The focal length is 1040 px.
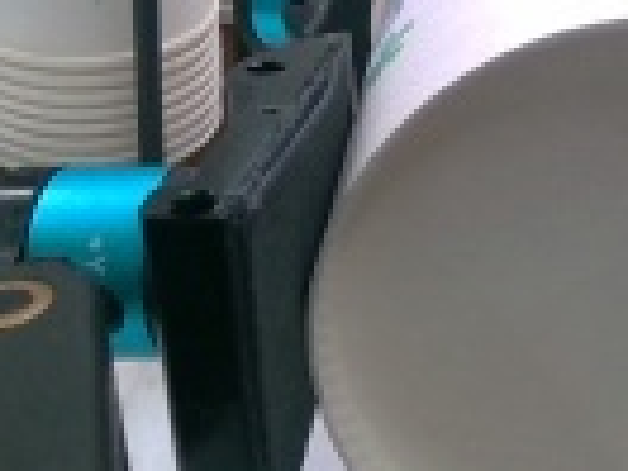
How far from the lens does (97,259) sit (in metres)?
0.088

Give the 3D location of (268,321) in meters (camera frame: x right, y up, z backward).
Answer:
(-0.003, -0.006, -0.083)

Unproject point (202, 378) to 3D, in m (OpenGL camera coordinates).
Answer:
(-0.008, -0.010, -0.083)

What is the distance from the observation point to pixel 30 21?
0.937 feet

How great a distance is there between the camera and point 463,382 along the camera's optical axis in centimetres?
8.5

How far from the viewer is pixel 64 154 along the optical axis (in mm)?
308

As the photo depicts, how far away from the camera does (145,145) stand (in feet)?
0.973

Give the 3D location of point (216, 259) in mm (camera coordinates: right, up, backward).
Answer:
(-7, -2, -79)

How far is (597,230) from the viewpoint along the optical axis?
0.079m

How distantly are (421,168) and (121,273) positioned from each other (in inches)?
1.00

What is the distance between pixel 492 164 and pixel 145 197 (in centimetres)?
2.9

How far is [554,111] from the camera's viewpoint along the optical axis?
0.247ft

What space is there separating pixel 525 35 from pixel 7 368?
0.041 m

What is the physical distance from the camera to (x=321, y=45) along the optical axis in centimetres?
10.1

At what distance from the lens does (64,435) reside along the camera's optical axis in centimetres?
6.4
